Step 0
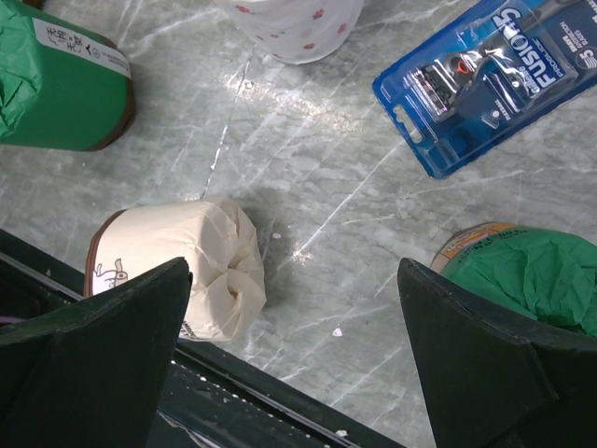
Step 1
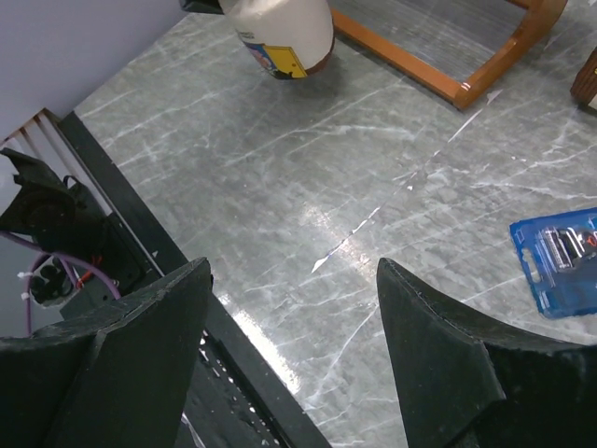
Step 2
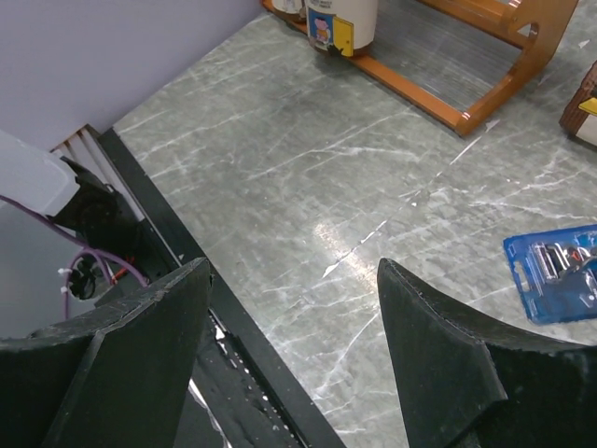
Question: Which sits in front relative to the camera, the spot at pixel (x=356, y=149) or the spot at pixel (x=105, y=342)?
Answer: spot at pixel (x=105, y=342)

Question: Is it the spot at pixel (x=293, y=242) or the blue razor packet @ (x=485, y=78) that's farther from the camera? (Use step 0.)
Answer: spot at pixel (x=293, y=242)

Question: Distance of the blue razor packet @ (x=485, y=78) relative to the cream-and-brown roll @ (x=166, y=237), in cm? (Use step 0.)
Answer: 26.9

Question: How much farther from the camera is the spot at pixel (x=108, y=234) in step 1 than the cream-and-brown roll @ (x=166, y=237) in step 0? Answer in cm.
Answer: 22.3

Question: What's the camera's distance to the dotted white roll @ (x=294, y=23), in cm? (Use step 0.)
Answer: 25.2

